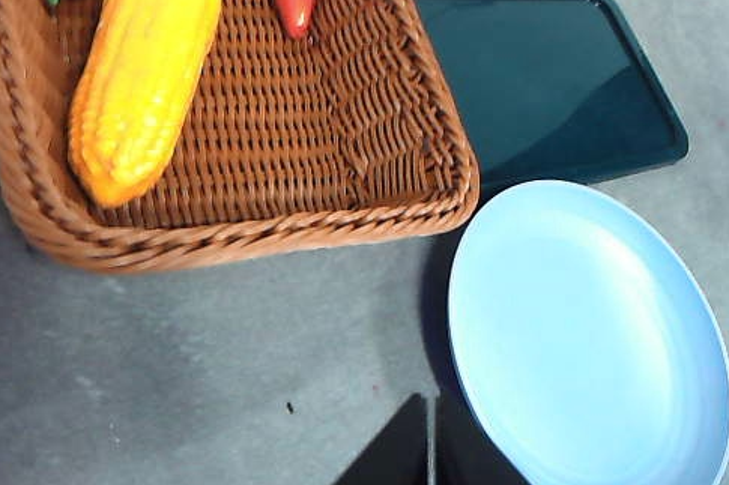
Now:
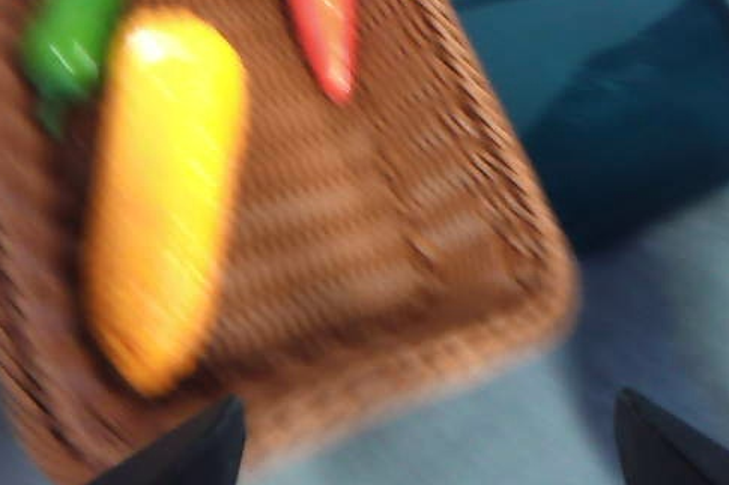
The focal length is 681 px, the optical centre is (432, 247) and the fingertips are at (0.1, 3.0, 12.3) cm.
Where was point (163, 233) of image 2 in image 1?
[140, 81]
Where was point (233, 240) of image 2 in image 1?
[198, 131]
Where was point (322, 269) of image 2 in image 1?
[271, 168]
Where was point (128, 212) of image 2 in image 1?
[114, 63]
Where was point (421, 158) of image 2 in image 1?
[362, 89]
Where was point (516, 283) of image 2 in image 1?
[432, 188]
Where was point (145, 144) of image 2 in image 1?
[134, 13]
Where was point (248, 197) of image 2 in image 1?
[215, 100]
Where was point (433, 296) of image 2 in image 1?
[361, 202]
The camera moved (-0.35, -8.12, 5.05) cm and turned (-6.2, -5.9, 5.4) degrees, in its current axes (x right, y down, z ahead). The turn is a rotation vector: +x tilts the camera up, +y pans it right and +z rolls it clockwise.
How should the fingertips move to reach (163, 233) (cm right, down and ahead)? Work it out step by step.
Match in image 1: (140, 81)
Lens distortion: small
Corrected for the turn = (140, 81) rotated by (6.2, 5.9, -5.4) degrees = (195, 34)
Shift in y = 34 − 233 = -199 px
Pixels from centre = 34 − 247 = -213 px
Depth = (focal length × move down − pixels from centre × move ahead) ÷ shift = (681 × (-8.12) − (-213) × 5.05) ÷ (-199) = (-5529.72 − (-1075.65)) ÷ (-199) = -4454.07 ÷ (-199) = 22.4 cm
Right of the camera = (x − centre x) × depth ÷ focal length = (163 − 432) × 22.4 ÷ 681 = -8.8 cm
Down from the camera = (y − centre y) × depth ÷ focal length = (233 − 247) × 22.4 ÷ 681 = -0.5 cm
From the fingertips = (right, down, depth) − fingertips = (-8.8, -0.5, 22.4) − (0.1, 3.0, 12.3) = (-8.9, -3.5, 10.1) cm
Would closing now pinch that exact spot? no
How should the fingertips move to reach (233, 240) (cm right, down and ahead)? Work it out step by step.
Match in image 1: (198, 131)
Lens distortion: small
Corrected for the turn = (198, 131) rotated by (6.2, 5.9, -5.4) degrees = (257, 78)
Shift in y = 78 − 240 = -162 px
Pixels from centre = 78 − 247 = -169 px
Depth = (focal length × move down − pixels from centre × move ahead) ÷ shift = (681 × (-8.12) − (-169) × 5.05) ÷ (-162) = (-5529.72 − (-853.45)) ÷ (-162) = -4676.27 ÷ (-162) = 28.9 cm
Right of the camera = (x − centre x) × depth ÷ focal length = (233 − 432) × 28.9 ÷ 681 = -8.4 cm
Down from the camera = (y − centre y) × depth ÷ focal length = (240 − 247) × 28.9 ÷ 681 = -0.3 cm
From the fingertips = (right, down, depth) − fingertips = (-8.4, -0.3, 28.9) − (0.1, 3.0, 12.3) = (-8.5, -3.3, 16.6) cm
Would closing now pinch that exact spot? no
